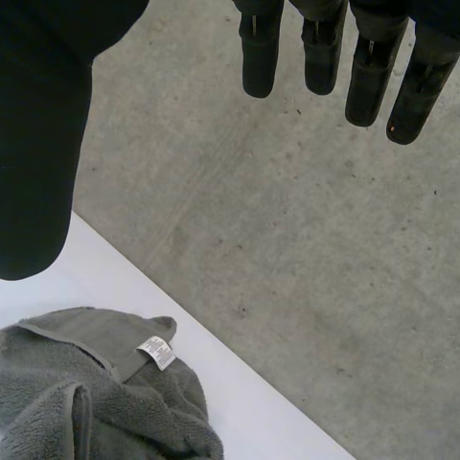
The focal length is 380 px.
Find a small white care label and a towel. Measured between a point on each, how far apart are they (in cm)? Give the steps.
Small white care label: pixel (156, 345), depth ≈ 45.3 cm
Towel: pixel (148, 417), depth ≈ 35.1 cm
Gap in the image plane ≈ 3.9 cm
Depth gap = 45.3 - 35.1 = 10.2 cm
Total distance = √(gap in the image plane² + depth gap²) = √(3.9² + 10.2²) = 10.9 cm
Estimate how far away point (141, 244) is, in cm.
76.2
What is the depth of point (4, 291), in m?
0.516
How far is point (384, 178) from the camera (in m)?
0.631
